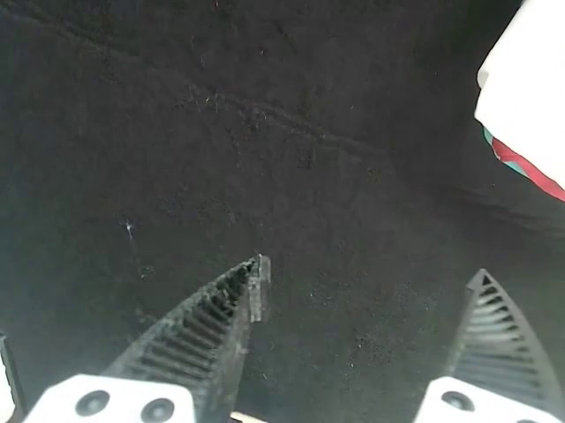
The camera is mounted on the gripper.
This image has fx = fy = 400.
**Estimate the camera's range to the spot at column 362, row 384. Tell me briefly.**
The spot at column 362, row 384 sits about 29.1 centimetres away.

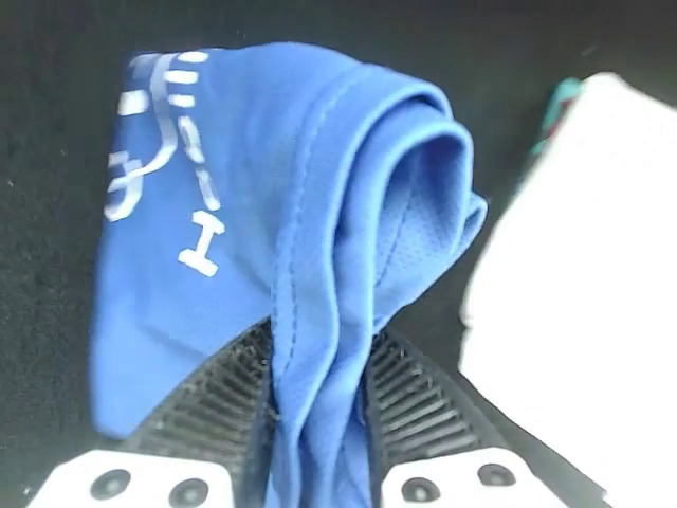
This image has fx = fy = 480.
**Estimate the camera's range to the white shirt @ column 570, row 287. Tell me briefly.**
The white shirt @ column 570, row 287 sits about 20.6 centimetres away.

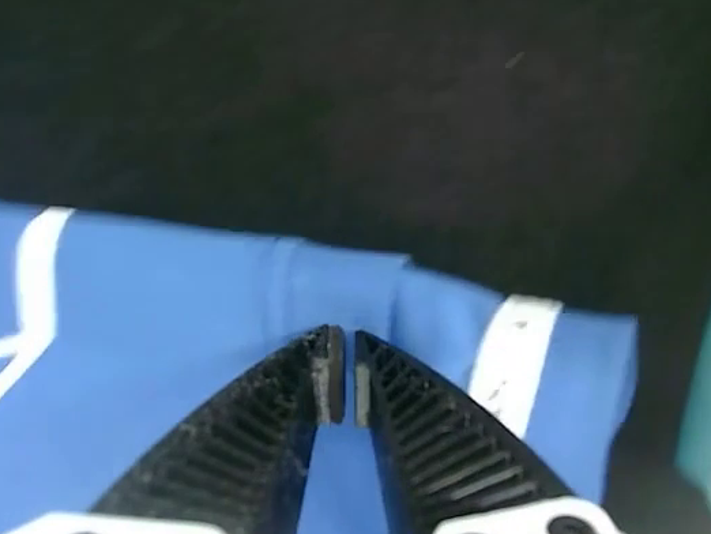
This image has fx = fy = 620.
**Estimate the camera's range to the spot at column 214, row 44. Tell me briefly.**
The spot at column 214, row 44 sits about 14.0 centimetres away.

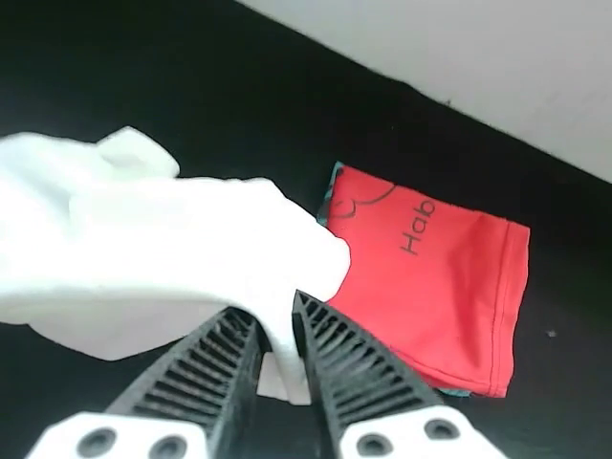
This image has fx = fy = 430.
**Estimate the camera's range to the folded red shirt @ column 429, row 276. Tell me briefly.**
The folded red shirt @ column 429, row 276 sits about 34.2 centimetres away.

